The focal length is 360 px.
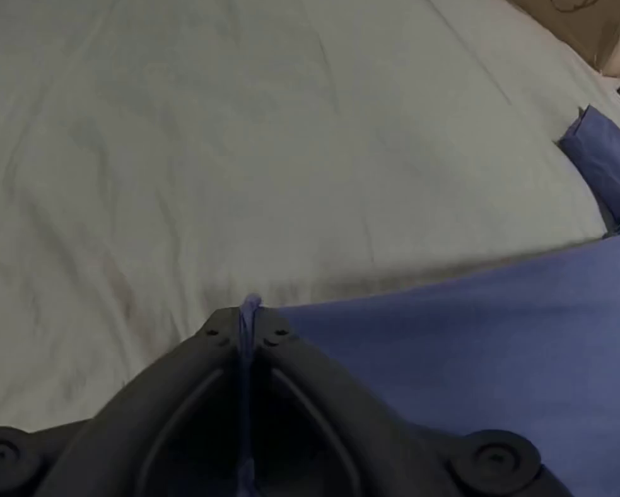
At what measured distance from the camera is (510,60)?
41.6 cm

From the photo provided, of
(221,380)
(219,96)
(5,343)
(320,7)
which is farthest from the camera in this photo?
(320,7)

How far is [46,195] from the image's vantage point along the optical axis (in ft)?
0.672

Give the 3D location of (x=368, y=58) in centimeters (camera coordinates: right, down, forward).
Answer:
(7.0, -20.0, 34.7)

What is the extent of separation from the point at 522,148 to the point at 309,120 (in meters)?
0.220

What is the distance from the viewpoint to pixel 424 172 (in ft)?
0.902

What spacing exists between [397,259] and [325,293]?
55 millimetres

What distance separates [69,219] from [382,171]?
8.99 inches

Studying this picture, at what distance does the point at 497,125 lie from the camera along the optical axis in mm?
327

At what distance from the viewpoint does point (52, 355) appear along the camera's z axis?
162 mm

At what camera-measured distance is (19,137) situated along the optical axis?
22.1cm

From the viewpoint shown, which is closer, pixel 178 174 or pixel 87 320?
pixel 87 320

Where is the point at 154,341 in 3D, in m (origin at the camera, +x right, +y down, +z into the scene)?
(-0.081, 0.054, 0.181)

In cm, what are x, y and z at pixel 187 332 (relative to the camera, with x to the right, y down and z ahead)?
(-6.5, 4.8, 18.7)

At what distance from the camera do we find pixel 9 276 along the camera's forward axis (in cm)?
17.4

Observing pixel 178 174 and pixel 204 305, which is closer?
pixel 204 305

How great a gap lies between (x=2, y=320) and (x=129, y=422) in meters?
0.179

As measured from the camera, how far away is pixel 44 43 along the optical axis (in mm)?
285

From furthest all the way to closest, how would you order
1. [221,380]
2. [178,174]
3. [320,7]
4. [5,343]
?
[320,7] > [178,174] > [5,343] > [221,380]

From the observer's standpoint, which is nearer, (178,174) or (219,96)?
(178,174)

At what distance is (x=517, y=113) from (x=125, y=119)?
1.324 feet

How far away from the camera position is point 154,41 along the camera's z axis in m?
0.309

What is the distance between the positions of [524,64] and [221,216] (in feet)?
1.582
